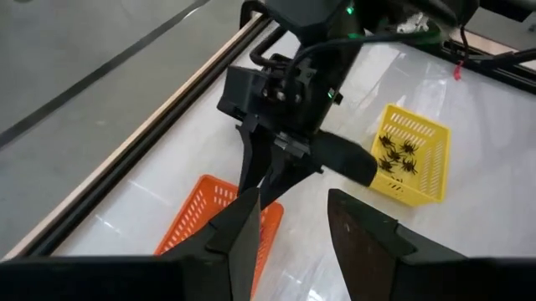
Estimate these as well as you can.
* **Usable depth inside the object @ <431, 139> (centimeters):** 5 centimeters
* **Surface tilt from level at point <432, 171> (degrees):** 85 degrees
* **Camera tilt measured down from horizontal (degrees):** 56 degrees
